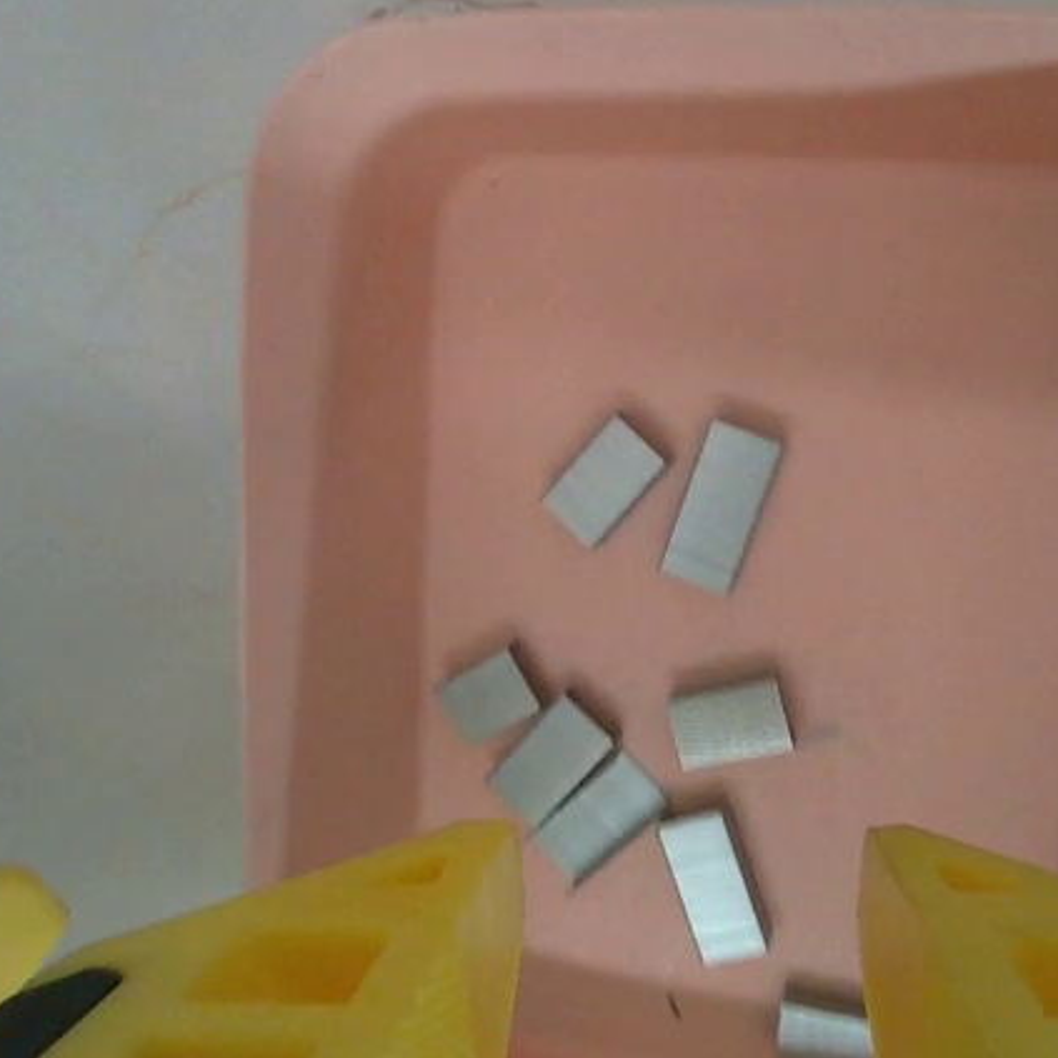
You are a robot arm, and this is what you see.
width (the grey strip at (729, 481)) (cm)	1.2
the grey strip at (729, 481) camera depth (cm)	15.9
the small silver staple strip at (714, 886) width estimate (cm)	1.2
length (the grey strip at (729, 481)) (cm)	2.7
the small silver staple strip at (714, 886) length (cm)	2.7
